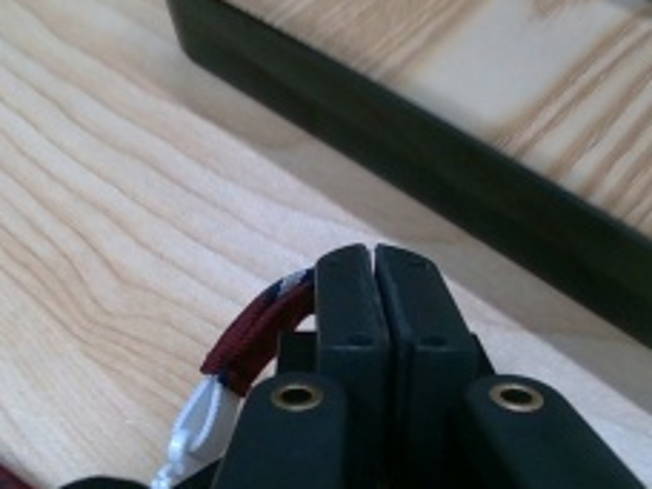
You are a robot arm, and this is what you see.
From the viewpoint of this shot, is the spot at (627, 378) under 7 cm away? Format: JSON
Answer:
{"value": false}
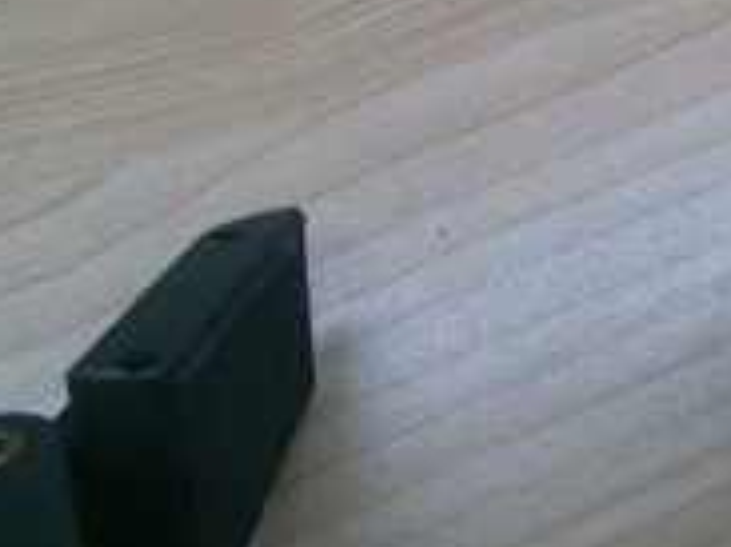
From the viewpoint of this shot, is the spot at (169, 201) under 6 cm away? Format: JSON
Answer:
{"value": false}
